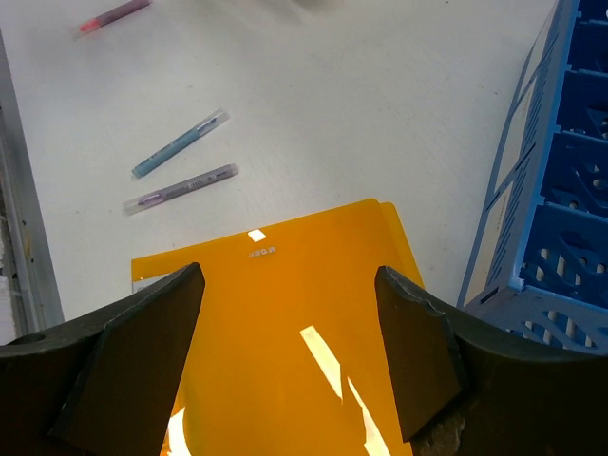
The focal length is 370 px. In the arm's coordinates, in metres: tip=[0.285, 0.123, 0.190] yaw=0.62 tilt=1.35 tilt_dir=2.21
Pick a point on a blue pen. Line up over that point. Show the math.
Blue pen: pixel (218, 118)
Where the gripper would land: (314, 346)
Offset right in the picture ~ -0.106 m
Offset up in the picture ~ 0.249 m
Picture right, in the arm's axes = (cos(yaw), sin(yaw)) = (cos(0.62), sin(0.62)) = (0.814, 0.581)
Picture up, in the arm's axes = (-sin(yaw), cos(yaw)) = (-0.581, 0.814)
Move = offset right * picture right + offset up * picture up = -0.106 * (0.814, 0.581) + 0.249 * (-0.581, 0.814) = (-0.231, 0.141) m
New position = tip + move = (0.285, 0.123) + (-0.231, 0.141) = (0.054, 0.264) m
Length of the move = sqrt((-0.231)**2 + 0.141**2) = 0.271 m
Lined up to begin with (within 0.02 m)? 0.271 >= 0.02, so no
